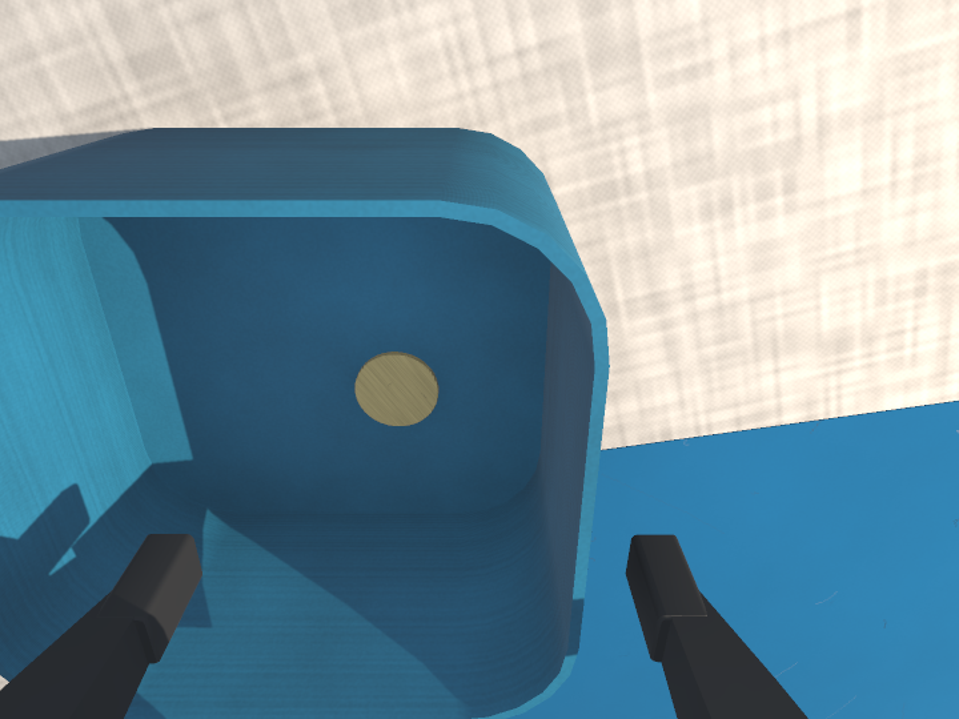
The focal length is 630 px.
Sideways move to line up with the coin at x=396, y=389, please. -> left 0.008 meters
distance left right from fingers to the bin at x=272, y=424? -> left 0.043 meters
Find the left/right offset of the spot at pixel x=914, y=625 relative to the tips of the gripper. -> right 0.163 meters
can u tell if the spot at pixel x=336, y=627 is left or right of gripper -> left
Ignoring left-right and up-down, how far ahead of the fingers along the tool axis is the spot at pixel x=914, y=625? -> 0.051 meters
